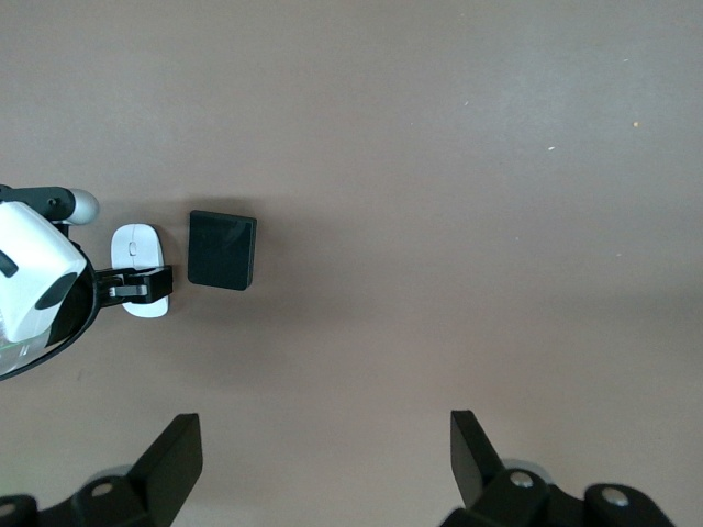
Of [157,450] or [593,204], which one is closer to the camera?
[157,450]

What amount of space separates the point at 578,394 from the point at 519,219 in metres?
0.220

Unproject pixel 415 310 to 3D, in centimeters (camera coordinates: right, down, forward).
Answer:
(7.0, 5.1, 48.2)

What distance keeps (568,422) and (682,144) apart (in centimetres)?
32.4

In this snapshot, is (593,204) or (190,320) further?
(190,320)

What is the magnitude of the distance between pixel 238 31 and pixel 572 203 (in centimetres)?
38.6

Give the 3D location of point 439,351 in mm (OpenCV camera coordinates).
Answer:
(99, 100, 491)

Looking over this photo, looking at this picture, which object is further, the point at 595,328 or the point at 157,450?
the point at 595,328

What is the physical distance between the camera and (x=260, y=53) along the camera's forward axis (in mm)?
431

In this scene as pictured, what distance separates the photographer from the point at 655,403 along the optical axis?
48.3 cm

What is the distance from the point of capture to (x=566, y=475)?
51.5cm

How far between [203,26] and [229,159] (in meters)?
0.134

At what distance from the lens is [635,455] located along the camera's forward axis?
0.501m

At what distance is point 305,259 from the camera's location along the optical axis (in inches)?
18.87

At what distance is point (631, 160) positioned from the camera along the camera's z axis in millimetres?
425

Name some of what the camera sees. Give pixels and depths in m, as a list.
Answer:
- phone (222, 249): 0.467 m
- mouse (141, 244): 0.478 m

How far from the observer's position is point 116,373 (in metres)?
0.538

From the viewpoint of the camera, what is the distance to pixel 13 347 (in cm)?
28.9
